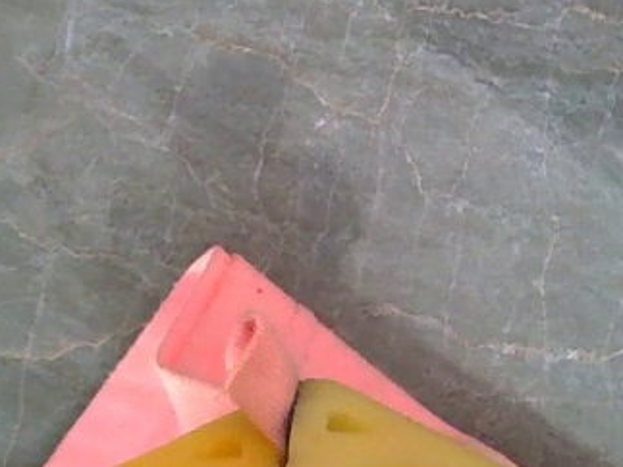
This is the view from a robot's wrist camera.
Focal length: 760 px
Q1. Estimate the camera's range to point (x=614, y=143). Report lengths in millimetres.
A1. 183 mm

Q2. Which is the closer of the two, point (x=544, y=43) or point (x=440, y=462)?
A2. point (x=440, y=462)

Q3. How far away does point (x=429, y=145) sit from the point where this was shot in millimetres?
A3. 178 mm

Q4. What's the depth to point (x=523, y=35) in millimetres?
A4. 176 mm

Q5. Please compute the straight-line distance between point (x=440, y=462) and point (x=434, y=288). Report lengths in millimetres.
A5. 110 mm

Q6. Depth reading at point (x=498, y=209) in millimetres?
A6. 182 mm

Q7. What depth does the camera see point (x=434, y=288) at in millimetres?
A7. 184 mm

